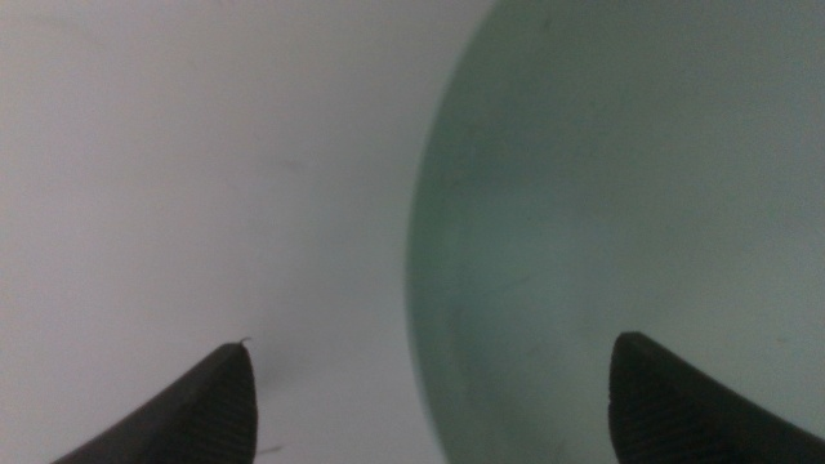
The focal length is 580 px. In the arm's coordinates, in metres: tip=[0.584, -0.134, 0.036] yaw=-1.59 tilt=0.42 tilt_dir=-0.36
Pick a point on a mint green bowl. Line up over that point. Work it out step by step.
Mint green bowl: pixel (620, 213)
Going straight down, the gripper lands at: (422, 356)
Offset right in the image ≈ 0.050 m
Offset up in the image ≈ 0.031 m
Image right, in the arm's axes = (cos(yaw), sin(yaw)) = (cos(-1.59), sin(-1.59)) = (-0.019, -1.000)
Image up, in the arm's axes = (-sin(yaw), cos(yaw)) = (1.000, -0.019)
Move = offset right * image right + offset up * image up = 0.050 * (-0.019, -1.000) + 0.031 * (1.000, -0.019) = (0.030, -0.051) m
New position = tip + move = (0.584, -0.134) + (0.030, -0.051) = (0.614, -0.185) m
Distance to move = sqrt(0.030^2 + (-0.051)^2) = 0.059 m
Lined up already (within 0.02 m)? 0.059 >= 0.02, so no
